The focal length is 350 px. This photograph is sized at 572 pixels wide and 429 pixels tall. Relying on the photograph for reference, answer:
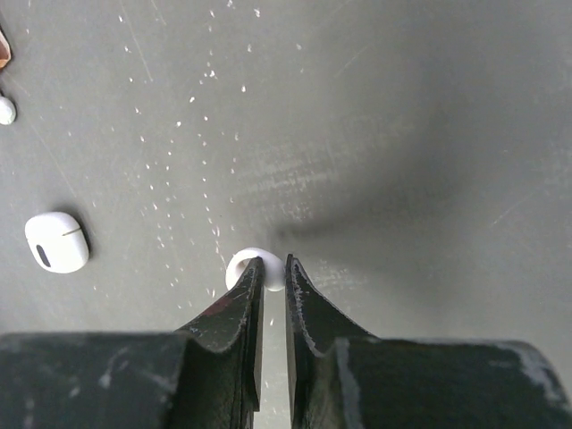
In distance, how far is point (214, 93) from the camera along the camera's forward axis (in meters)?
0.157

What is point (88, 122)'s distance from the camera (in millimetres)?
212

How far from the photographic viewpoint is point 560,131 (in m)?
0.099

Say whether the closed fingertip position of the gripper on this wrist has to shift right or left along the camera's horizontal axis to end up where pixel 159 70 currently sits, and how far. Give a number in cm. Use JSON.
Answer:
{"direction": "left", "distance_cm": 5.8}

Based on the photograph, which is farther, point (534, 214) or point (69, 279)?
point (69, 279)

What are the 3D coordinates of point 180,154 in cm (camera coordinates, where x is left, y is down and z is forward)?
(5.4, -3.3, 18.0)

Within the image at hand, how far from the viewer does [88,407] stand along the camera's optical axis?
30 mm

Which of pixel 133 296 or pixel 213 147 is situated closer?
pixel 213 147

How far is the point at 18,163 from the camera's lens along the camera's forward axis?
276mm

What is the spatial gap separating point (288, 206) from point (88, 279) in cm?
20.6

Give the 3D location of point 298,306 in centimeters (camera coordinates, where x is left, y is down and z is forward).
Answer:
(-0.4, 2.4, 9.4)

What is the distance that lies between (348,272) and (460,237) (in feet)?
0.157

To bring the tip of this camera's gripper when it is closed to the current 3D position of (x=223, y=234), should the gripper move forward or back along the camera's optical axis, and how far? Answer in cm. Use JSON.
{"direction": "forward", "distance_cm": 3.3}

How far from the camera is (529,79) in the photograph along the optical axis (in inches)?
3.90

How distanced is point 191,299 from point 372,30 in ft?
0.569

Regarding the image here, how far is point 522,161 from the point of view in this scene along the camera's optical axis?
0.106 m

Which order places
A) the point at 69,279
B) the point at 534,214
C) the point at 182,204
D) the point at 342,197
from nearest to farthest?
the point at 534,214, the point at 342,197, the point at 182,204, the point at 69,279

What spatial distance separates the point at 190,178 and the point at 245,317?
0.114 metres

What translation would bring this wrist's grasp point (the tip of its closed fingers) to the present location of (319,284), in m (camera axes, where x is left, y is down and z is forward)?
(-0.019, 0.011, 0.012)

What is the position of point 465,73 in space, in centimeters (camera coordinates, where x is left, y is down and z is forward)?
(-5.5, -4.4, 10.6)

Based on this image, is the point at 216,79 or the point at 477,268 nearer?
the point at 477,268

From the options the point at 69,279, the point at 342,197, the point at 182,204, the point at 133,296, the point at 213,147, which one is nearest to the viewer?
the point at 342,197

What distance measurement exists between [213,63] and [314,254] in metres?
0.095

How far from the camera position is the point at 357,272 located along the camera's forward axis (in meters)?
0.148

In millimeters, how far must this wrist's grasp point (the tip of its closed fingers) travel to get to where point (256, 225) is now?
27

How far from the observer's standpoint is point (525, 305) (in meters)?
0.119

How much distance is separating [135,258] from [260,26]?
0.168 metres
